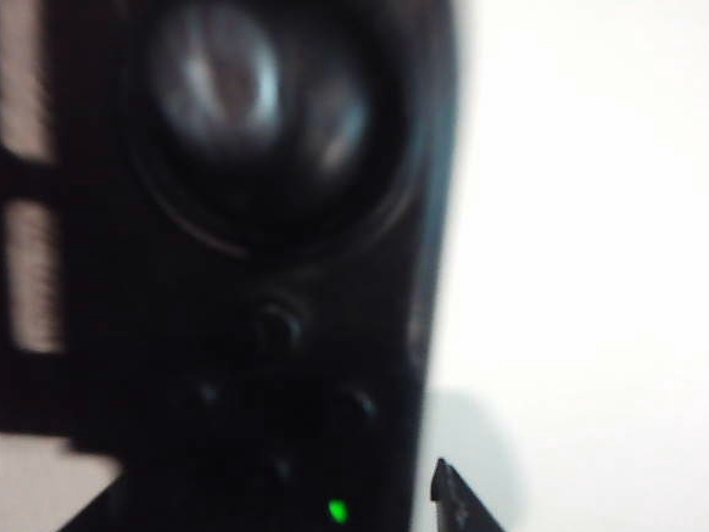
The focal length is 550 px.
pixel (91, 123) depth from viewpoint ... 9.5 centimetres
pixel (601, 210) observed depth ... 9.6 centimetres
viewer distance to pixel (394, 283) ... 10.2 centimetres
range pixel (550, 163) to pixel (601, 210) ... 1.2 centimetres
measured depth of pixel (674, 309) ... 10.2 centimetres
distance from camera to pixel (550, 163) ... 9.3 centimetres
